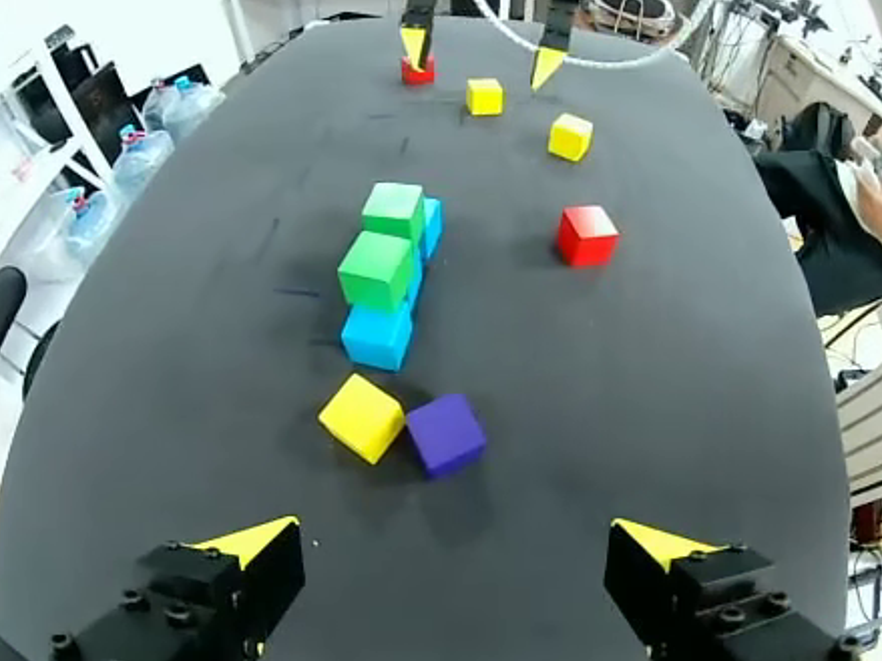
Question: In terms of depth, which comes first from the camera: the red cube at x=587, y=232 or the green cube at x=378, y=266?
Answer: The green cube.

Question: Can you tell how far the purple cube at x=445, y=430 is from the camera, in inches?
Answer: 7.9 inches.

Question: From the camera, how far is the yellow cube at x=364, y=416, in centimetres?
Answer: 20.3 centimetres.

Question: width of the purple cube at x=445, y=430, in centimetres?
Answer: 3.1 centimetres.

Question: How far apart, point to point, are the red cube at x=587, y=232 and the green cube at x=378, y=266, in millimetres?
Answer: 140 millimetres.

